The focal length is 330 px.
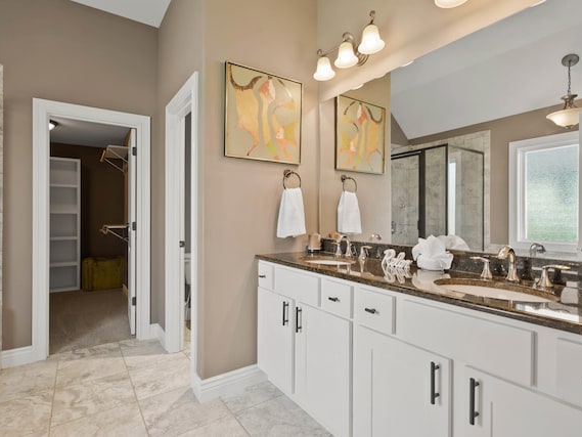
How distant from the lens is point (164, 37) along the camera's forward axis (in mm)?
2852

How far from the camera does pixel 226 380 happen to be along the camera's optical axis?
2.06 meters

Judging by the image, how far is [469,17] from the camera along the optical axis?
1580 millimetres

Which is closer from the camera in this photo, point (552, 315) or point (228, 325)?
point (552, 315)

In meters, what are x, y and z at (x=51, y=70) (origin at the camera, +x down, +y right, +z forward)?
(-1.19, -1.92, 2.52)

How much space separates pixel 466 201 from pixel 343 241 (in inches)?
34.3

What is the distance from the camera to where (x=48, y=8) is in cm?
252

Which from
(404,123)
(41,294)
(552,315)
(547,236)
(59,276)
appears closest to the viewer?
(552,315)

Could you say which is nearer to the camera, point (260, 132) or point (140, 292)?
point (260, 132)

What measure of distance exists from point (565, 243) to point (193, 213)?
1857 mm

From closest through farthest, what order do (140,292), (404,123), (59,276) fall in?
(404,123)
(140,292)
(59,276)

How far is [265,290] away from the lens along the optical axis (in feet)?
6.84

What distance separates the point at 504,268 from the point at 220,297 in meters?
1.52

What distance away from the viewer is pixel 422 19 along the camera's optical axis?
1765mm

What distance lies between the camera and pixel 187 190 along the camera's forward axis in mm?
3488

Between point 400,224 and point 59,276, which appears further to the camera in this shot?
point 59,276

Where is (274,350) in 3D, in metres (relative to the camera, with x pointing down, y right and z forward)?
(0.81, -0.10, 1.98)

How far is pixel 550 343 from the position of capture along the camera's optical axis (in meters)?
0.89

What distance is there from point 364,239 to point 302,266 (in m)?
0.64

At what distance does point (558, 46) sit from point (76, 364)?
3.42 m

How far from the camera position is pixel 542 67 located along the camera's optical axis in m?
1.40

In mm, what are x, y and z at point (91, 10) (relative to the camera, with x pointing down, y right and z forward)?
(-1786, -1718, 2716)

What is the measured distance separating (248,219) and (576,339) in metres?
1.66
